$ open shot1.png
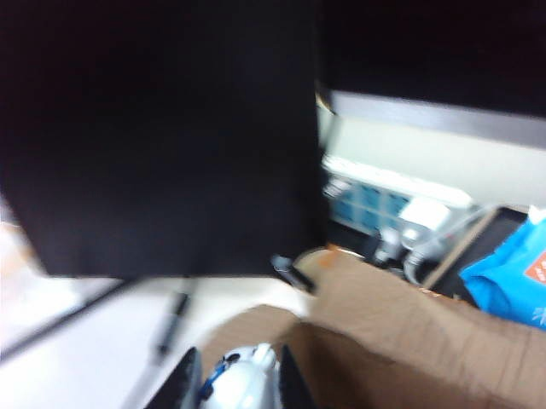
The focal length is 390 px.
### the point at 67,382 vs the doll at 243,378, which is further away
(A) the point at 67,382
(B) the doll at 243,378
A

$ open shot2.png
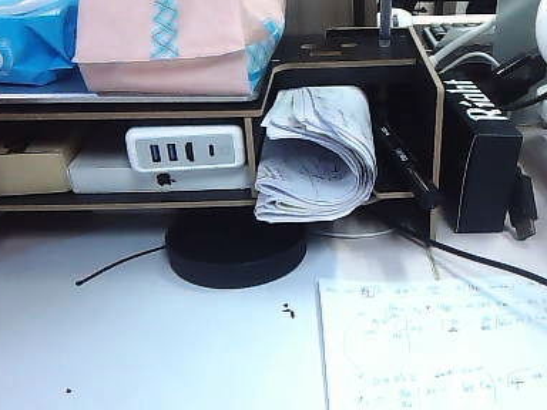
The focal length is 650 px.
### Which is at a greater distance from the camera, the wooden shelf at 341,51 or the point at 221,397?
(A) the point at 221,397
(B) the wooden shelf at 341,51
B

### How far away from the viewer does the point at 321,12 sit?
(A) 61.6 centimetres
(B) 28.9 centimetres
A

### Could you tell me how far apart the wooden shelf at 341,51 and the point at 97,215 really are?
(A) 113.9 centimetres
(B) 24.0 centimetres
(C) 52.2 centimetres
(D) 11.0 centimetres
B

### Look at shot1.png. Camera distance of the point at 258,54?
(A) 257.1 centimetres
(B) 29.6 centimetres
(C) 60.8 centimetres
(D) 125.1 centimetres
B

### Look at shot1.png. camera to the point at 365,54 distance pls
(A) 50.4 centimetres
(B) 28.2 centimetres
B

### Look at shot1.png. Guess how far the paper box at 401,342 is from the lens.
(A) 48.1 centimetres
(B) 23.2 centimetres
B

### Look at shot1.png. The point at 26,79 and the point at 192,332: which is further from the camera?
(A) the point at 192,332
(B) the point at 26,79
A

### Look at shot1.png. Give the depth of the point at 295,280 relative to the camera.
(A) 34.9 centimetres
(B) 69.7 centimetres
A

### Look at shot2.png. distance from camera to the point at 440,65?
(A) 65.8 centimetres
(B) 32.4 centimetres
A

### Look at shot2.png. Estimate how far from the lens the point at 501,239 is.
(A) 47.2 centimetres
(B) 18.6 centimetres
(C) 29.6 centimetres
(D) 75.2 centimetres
A

